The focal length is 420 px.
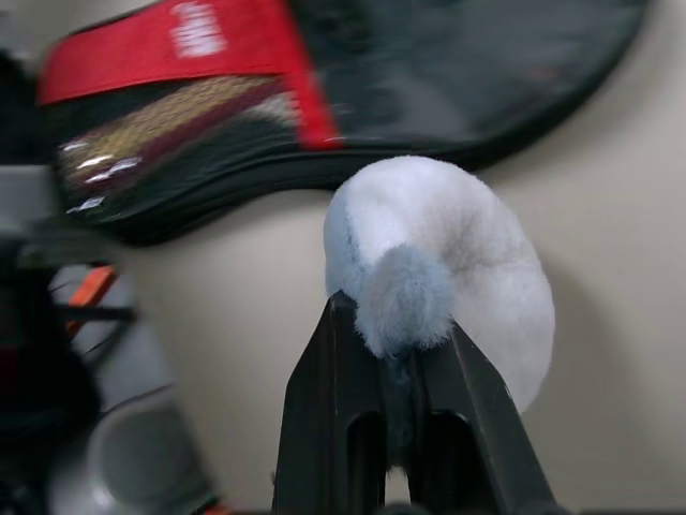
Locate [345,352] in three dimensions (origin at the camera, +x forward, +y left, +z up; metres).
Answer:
(0.067, -0.001, -0.015)

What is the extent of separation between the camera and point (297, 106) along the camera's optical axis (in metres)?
0.183

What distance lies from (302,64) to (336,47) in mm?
17

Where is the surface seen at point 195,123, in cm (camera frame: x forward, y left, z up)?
(18.5, 6.2, 5.9)

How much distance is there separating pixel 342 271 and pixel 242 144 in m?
0.113

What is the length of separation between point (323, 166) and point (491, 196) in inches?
3.12

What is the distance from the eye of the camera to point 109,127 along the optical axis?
0.622ft

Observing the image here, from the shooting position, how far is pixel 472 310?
0.336 feet

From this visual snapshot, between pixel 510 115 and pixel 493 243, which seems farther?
pixel 510 115

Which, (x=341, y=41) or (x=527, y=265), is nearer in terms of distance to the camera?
(x=527, y=265)

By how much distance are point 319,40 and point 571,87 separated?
0.355 feet

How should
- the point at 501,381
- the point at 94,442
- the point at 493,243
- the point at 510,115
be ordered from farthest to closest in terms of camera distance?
the point at 94,442, the point at 510,115, the point at 493,243, the point at 501,381

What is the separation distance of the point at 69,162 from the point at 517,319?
0.632 feet

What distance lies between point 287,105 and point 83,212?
0.100 metres

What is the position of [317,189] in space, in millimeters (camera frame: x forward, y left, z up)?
(174, 8, 28)

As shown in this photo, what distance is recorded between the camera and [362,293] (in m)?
0.073

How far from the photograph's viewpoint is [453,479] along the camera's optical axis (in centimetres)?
6.1

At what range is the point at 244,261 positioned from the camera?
0.562 ft

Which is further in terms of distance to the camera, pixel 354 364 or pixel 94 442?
pixel 94 442

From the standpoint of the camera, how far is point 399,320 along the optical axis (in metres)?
0.065

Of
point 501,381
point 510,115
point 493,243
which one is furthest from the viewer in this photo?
point 510,115

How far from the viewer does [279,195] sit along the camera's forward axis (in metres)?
0.175

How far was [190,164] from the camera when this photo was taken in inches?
7.09
